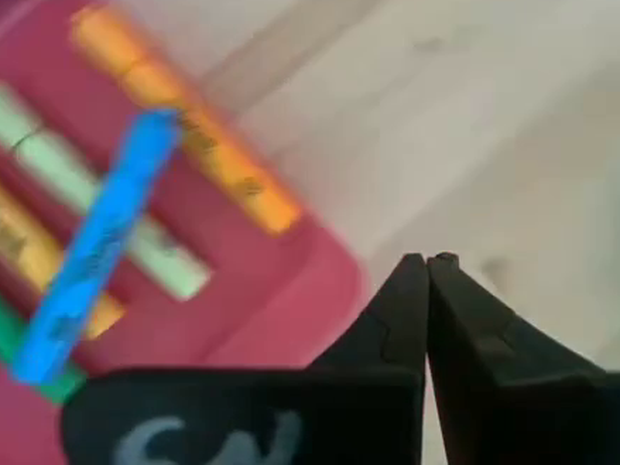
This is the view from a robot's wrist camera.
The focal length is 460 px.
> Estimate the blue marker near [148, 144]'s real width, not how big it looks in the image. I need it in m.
0.017
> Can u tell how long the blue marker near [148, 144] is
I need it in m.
0.122
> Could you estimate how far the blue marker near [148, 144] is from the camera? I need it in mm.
177
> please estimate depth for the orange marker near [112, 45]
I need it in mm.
182
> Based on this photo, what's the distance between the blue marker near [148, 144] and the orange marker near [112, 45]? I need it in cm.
4.5
